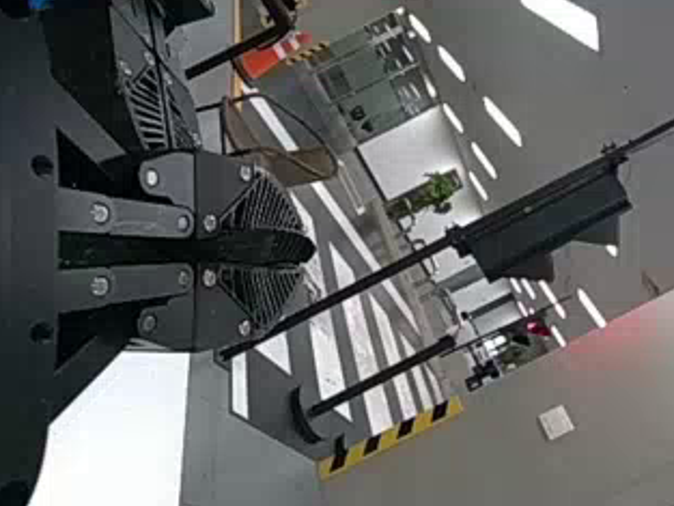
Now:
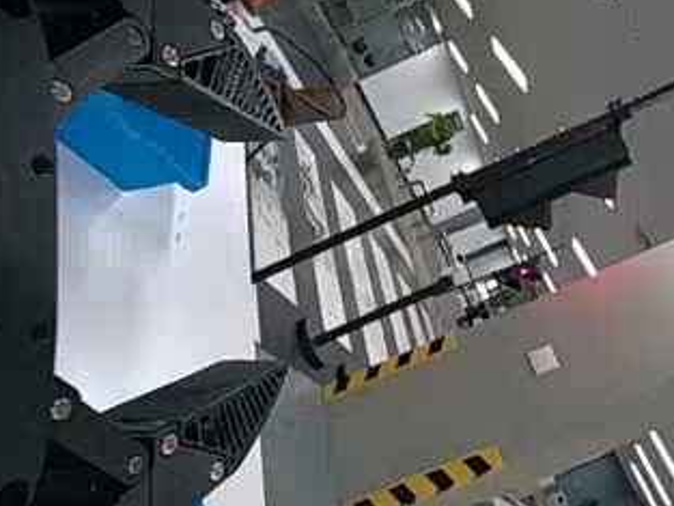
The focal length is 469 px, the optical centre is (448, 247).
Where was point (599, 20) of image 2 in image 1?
[587, 73]
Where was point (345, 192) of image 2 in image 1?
[344, 254]
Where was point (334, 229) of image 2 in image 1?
[332, 290]
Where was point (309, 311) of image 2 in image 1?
[303, 378]
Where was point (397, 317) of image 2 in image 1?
[401, 380]
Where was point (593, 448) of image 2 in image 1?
out of view
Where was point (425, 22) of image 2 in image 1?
[420, 88]
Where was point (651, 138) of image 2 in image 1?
[649, 184]
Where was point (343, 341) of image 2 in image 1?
[342, 409]
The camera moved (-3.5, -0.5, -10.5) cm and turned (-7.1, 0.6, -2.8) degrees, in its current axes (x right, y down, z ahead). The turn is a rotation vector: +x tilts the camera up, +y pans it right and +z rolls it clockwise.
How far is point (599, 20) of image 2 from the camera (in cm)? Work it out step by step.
Same point in image 1: (587, 73)
Lens distortion: small
With the camera's turn undone = (587, 73) rotated by (7.1, -0.6, 2.8) degrees = (599, 12)
Parallax in y = 12 - 20 = -8 px, too small to triangulate
Depth ≈ 379.6 cm
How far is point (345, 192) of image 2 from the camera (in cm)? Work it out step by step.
Same point in image 1: (344, 254)
Lens distortion: small
With the camera's turn undone = (344, 254) rotated by (7.1, -0.6, 2.8) degrees = (339, 190)
Parallax in x = 339 - 345 = -6 px, too small to triangulate
Depth ≈ 553.4 cm
